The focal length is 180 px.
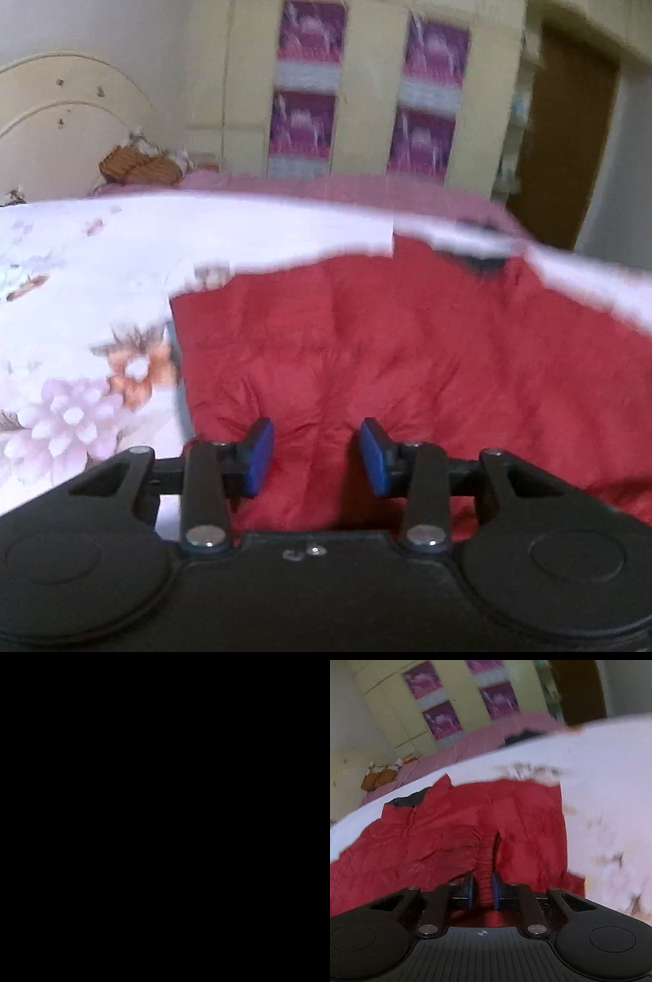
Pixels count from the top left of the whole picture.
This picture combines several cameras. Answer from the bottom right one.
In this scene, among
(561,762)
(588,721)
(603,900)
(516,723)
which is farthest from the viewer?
(588,721)

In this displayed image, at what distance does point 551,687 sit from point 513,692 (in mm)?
676

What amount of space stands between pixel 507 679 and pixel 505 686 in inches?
3.89

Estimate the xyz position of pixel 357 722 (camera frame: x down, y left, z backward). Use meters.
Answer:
(-1.204, 1.551, -1.534)

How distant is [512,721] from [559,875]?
1784 mm

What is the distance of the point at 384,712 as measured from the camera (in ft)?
6.108

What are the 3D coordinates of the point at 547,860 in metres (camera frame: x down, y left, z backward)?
(0.040, -0.059, -0.183)

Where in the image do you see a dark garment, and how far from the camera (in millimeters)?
[522, 736], 1013 millimeters

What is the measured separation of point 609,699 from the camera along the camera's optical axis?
1963mm

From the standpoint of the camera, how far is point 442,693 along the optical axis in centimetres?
182.0

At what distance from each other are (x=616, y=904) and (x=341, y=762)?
206.5 centimetres

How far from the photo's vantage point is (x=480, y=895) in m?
0.137

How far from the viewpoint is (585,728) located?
44.3 centimetres

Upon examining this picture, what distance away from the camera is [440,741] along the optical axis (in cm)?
224.5

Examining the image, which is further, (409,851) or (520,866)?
(409,851)

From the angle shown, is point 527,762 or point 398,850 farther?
point 527,762

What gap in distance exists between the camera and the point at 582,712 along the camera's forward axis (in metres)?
2.184

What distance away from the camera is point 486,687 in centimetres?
179.8
